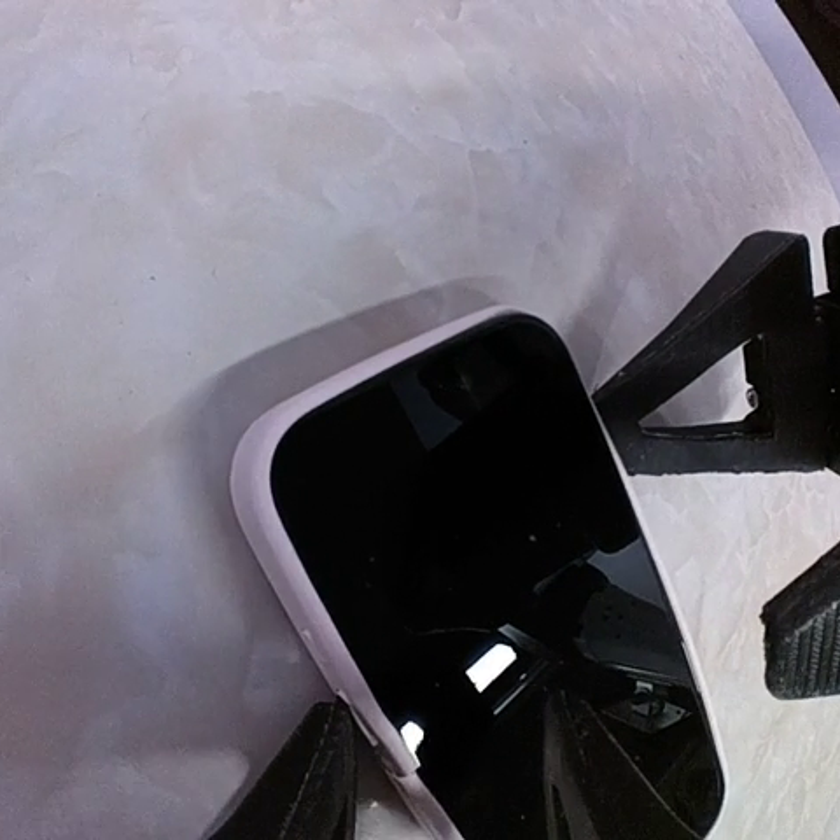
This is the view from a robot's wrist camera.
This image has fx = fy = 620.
The side of the gripper that the pale pink case @ (266, 525) is on is the left.
In the camera picture, the vertical way to aim at the pale pink case @ (266, 525) is up.
